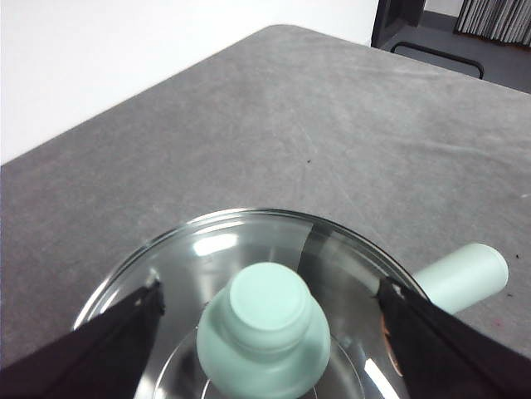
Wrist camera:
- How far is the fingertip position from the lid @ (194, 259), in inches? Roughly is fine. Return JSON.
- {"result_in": 3}
